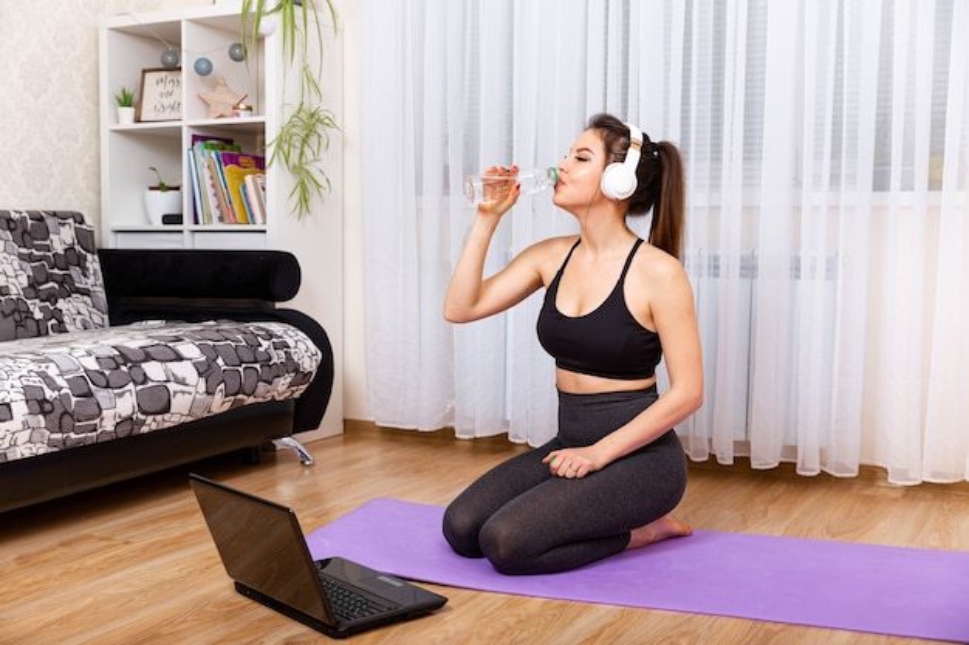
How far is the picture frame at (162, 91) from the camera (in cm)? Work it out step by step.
Opposite edges: (159, 68), (159, 122)
Actual span: about 18.2 cm
Span in the image = 122 - 68 = 54 px
Focal length: about 1130 px
Distance from the camera = focal length * actual span / span in the image = 1130 * 18.2 / 54 = 380.9 cm
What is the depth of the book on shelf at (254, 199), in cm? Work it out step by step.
Opposite edges: (254, 173), (257, 224)
Actual span: about 16.6 cm
Span in the image = sqrt((257 - 254)^2 + (224 - 173)^2) = 51 px
Distance from the camera = focal length * actual span / span in the image = 1130 * 16.6 / 51 = 367.8 cm
